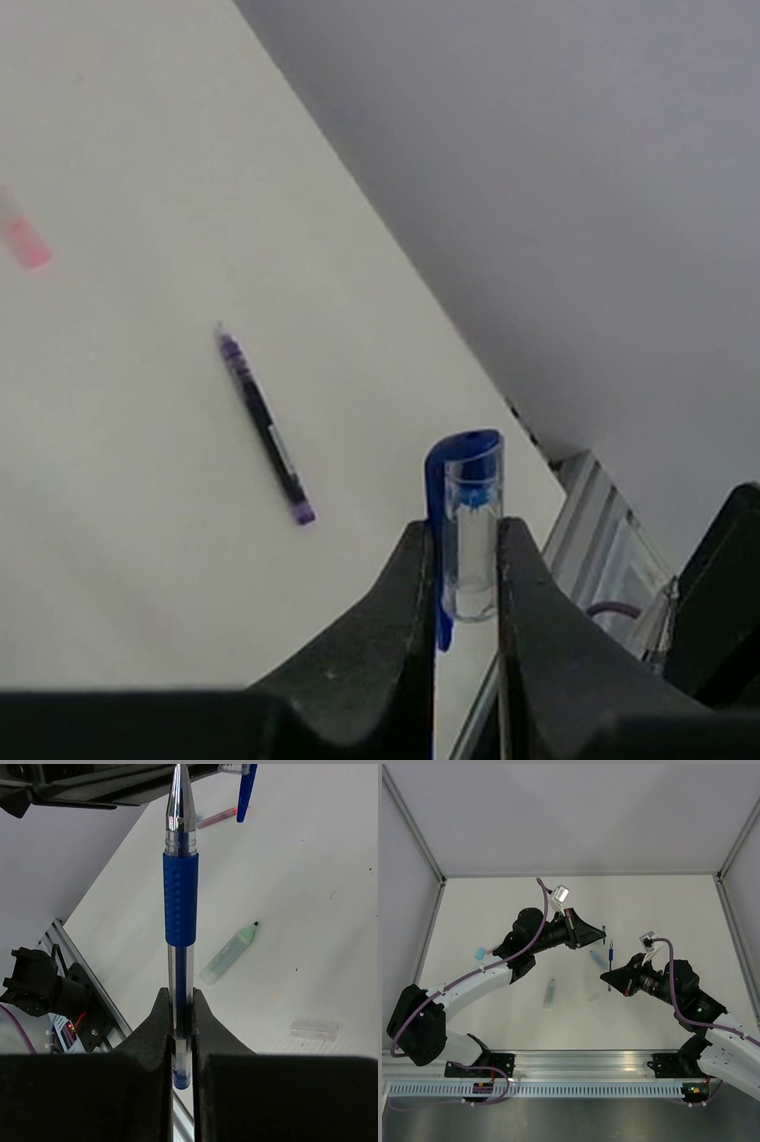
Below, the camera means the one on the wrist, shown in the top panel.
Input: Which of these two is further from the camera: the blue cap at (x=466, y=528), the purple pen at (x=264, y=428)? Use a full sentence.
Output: Looking at the blue cap at (x=466, y=528) and the purple pen at (x=264, y=428), the one further back is the purple pen.
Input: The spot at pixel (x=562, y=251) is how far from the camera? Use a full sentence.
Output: Seen from the camera, the spot at pixel (x=562, y=251) lies at a depth of 70.1 centimetres.
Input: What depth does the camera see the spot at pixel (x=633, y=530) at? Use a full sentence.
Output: Measured from the camera, the spot at pixel (x=633, y=530) is 78.0 centimetres away.
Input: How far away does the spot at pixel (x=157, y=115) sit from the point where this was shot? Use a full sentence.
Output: The depth of the spot at pixel (x=157, y=115) is 54.5 centimetres.
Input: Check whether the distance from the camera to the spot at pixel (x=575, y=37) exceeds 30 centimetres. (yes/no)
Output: Yes.
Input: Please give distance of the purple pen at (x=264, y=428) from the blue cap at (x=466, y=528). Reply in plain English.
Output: Straight-line distance, the purple pen at (x=264, y=428) to the blue cap at (x=466, y=528): 37.0 centimetres.
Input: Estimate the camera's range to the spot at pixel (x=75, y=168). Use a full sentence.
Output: The spot at pixel (x=75, y=168) is at a depth of 48.3 centimetres.
